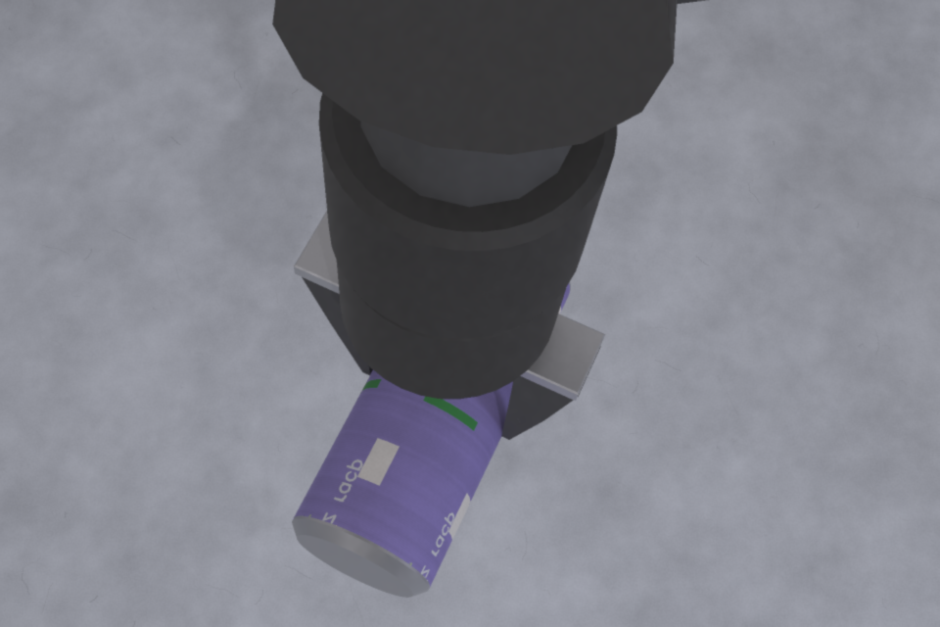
Query: please estimate depth for the spot at pixel (134, 81)
Result: It's about 88.2 cm away.
Query: The spot at pixel (357, 389) is how far from the camera?
Result: Around 77.8 cm.
Query: Along the viewing direction, how far away is the spot at pixel (125, 194)?
Result: 84.2 cm.
Query: Tell me the distance between the spot at pixel (125, 194) and the spot at pixel (228, 293).
Result: roughly 10.9 cm
Query: If you measured straight from the spot at pixel (407, 475) to the spot at pixel (357, 389) with a ruler, what would you get?
Result: About 37.5 cm apart.
Query: Which has more distance from the camera: the spot at pixel (407, 475) or the spot at pixel (609, 192)?
Result: The spot at pixel (609, 192).
Query: Using depth, how far is the spot at pixel (537, 295) from the spot at pixel (134, 81)?
Result: 66.4 cm
